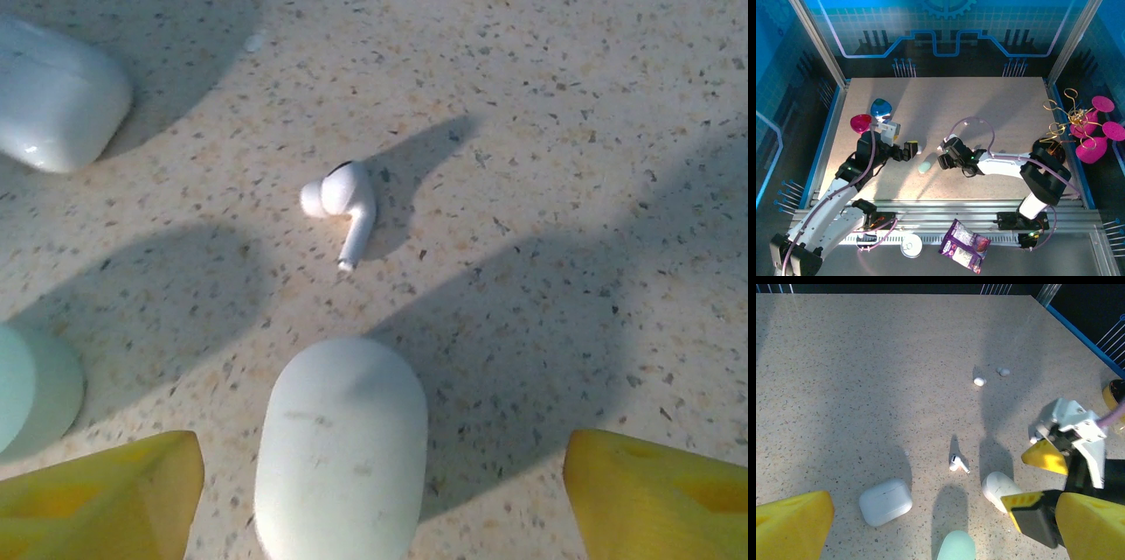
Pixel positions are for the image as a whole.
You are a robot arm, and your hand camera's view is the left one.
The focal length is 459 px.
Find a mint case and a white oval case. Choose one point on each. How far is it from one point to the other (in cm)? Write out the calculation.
Mint case: at (29, 384), depth ≈ 11.8 cm
White oval case: at (338, 461), depth ≈ 10.6 cm
Difference across the image ≈ 8.3 cm
Depth difference = 11.8 − 10.6 = 1.2 cm
Distance = √(difference across the image² + depth difference²) = √(8.3² + 1.2²) = 8.4 cm
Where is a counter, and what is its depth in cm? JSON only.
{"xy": [561, 140], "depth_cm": 14.9}
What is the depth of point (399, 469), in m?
0.107
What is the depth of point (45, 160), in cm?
14.5
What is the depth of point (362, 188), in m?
0.138
